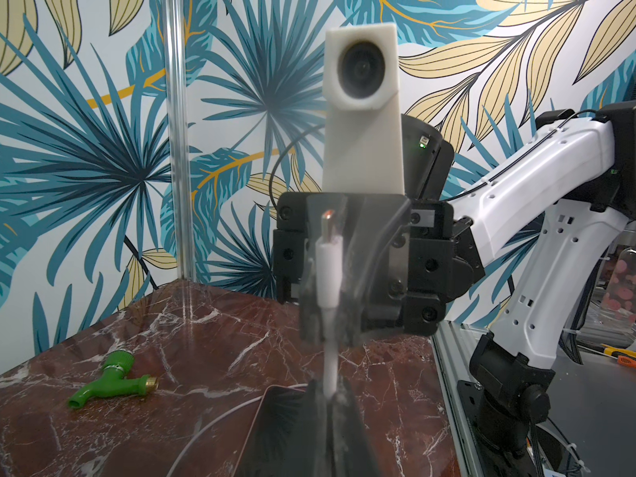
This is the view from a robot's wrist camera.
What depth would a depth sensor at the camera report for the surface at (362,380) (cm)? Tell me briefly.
Looking through the camera, the surface at (362,380) is about 49.1 cm away.

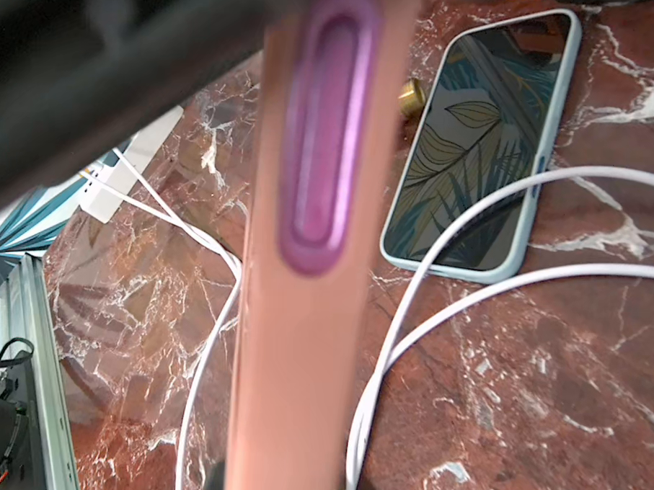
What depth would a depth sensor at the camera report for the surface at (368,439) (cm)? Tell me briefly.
Looking through the camera, the surface at (368,439) is about 25.2 cm away.

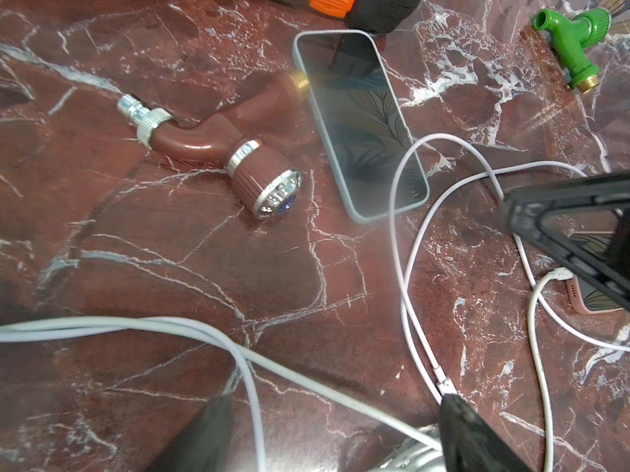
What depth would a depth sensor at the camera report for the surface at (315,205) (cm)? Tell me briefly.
Looking through the camera, the surface at (315,205) is about 21.1 cm away.

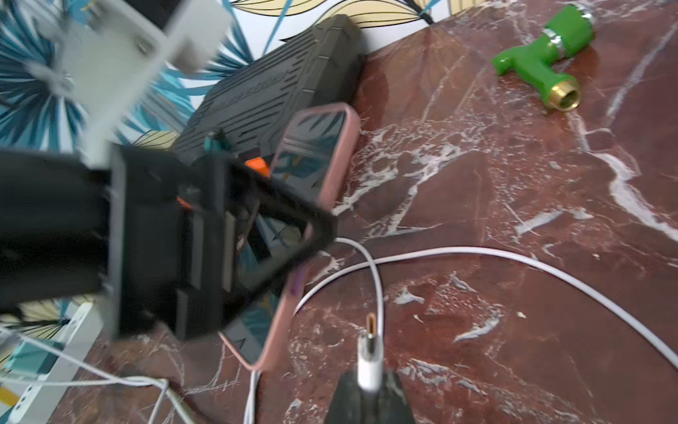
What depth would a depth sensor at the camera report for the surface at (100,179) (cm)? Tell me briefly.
Looking through the camera, the surface at (100,179) is about 13.6 cm away.

